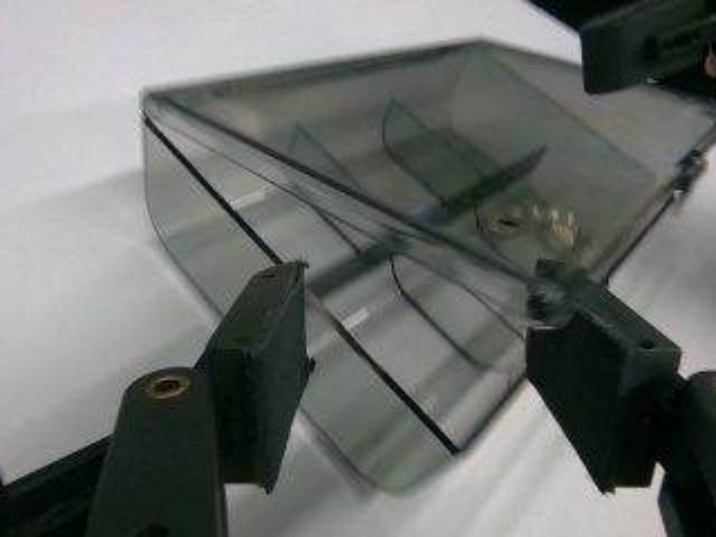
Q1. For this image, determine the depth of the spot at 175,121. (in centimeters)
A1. 14.2cm

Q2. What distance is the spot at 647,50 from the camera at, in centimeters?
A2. 15.7cm

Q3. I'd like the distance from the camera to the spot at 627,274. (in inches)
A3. 9.3in

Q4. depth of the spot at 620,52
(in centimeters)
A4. 15.6cm

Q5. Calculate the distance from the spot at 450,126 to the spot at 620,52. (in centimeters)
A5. 11.2cm

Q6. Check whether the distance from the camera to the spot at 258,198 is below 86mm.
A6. no

